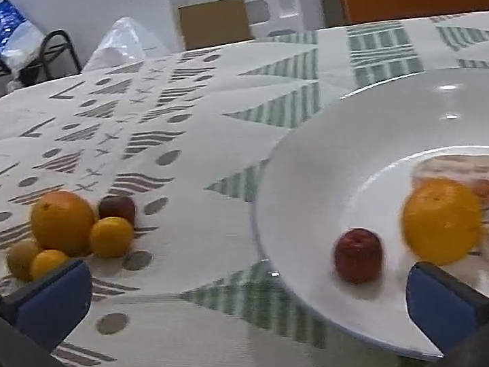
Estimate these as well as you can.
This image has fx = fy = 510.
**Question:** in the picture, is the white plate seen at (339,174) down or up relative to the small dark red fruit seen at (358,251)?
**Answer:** Up

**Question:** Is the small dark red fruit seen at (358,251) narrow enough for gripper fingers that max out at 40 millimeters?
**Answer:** Yes

